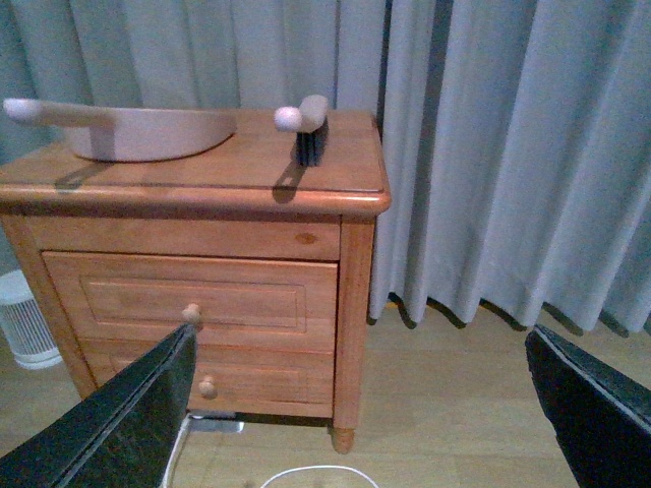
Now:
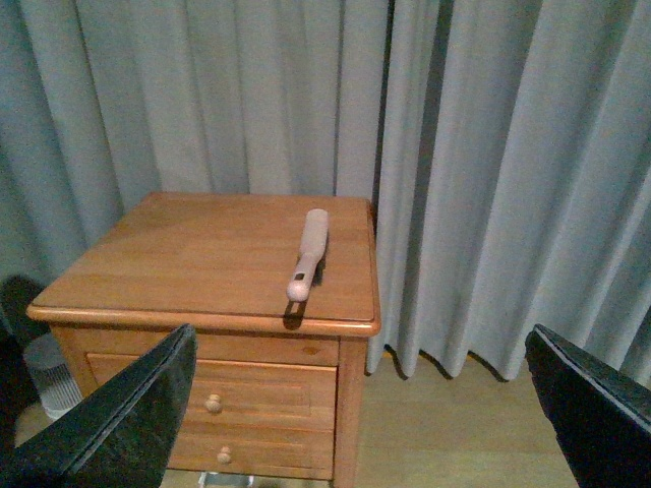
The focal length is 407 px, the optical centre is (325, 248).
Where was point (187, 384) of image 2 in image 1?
on the gripper
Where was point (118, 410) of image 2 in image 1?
on the gripper
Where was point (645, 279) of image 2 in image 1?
out of view
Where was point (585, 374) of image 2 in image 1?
on the gripper
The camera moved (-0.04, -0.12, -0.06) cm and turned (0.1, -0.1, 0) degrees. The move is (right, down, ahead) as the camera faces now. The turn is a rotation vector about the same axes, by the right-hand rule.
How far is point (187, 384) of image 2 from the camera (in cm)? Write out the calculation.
Match in image 1: it moves with the camera, so can't triangulate
Depth by eye ~ 9.5 cm
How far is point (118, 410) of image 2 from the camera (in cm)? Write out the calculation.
Match in image 1: it moves with the camera, so can't triangulate
Depth by eye ~ 7.0 cm
